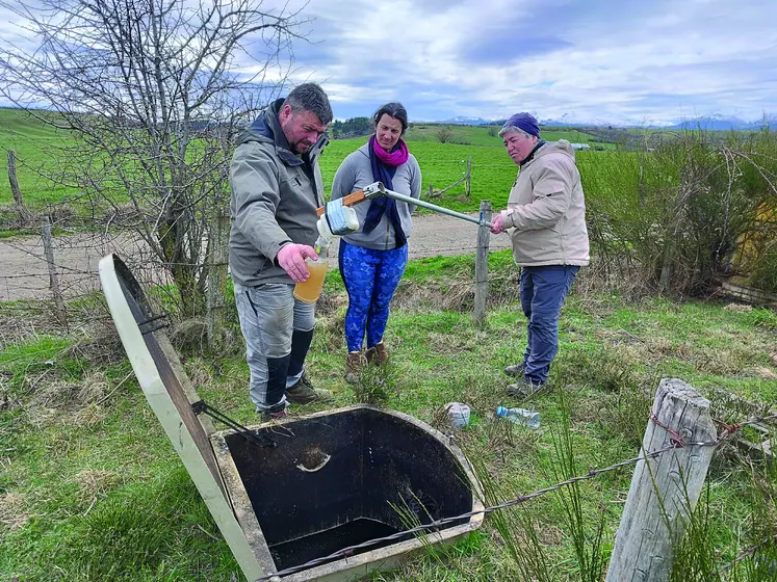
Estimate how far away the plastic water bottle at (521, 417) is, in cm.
368.0
